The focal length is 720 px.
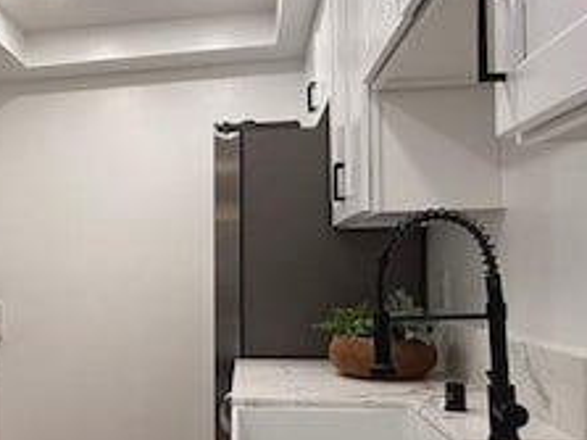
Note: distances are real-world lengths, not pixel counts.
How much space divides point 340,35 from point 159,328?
183 centimetres

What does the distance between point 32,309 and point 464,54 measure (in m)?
2.65

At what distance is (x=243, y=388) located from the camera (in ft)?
6.63

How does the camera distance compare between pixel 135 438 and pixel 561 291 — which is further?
pixel 135 438

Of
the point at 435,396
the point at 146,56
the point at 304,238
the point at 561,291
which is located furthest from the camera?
the point at 146,56

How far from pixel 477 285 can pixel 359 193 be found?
0.43 meters

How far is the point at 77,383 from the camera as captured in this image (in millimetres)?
3509

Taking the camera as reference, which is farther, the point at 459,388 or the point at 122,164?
the point at 122,164

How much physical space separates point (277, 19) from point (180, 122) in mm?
742

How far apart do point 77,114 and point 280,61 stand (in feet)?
3.47

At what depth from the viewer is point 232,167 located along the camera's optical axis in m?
2.85

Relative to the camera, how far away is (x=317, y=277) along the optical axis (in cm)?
279

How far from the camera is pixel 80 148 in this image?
3.62 m

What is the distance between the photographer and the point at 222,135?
2906mm

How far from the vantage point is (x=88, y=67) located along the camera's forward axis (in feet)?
11.4

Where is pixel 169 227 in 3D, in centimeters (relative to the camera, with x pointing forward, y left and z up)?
(360, 64, -4)

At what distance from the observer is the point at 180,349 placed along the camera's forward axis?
3547 millimetres

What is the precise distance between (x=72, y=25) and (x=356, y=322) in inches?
82.7

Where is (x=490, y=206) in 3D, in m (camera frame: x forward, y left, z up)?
(1.98, -0.47, 0.03)

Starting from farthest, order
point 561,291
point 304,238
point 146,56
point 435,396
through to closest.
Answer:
point 146,56 > point 304,238 > point 435,396 > point 561,291

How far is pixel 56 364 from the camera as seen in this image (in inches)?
138

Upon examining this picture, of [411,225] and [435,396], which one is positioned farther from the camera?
[435,396]

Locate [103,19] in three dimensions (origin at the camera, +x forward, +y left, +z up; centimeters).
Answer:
(336, 91, 95)
